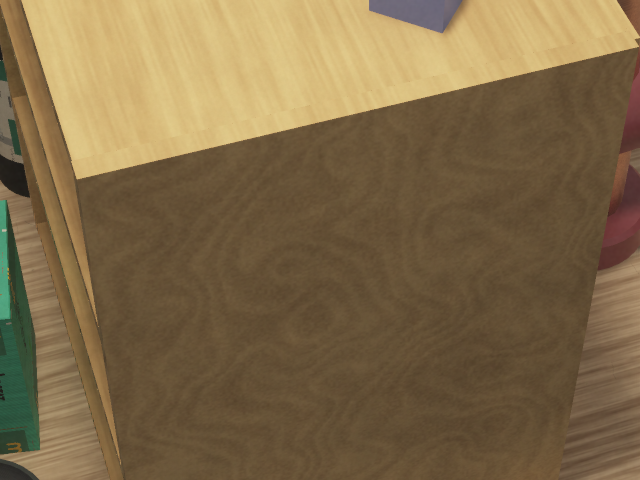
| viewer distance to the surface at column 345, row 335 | 0.993 m |
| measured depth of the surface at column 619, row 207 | 1.334 m |
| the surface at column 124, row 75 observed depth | 0.875 m |
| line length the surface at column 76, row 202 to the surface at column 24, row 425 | 0.263 m |
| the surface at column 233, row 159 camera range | 0.854 m |
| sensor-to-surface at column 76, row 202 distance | 1.004 m |
